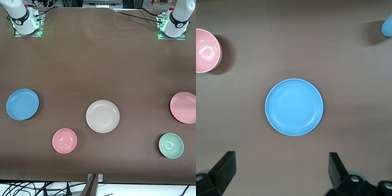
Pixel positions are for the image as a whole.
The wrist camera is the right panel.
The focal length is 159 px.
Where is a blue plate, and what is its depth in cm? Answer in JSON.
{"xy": [294, 107], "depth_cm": 55.7}
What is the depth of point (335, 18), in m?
0.528
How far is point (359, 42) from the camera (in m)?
0.536
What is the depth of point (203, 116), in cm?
56.9
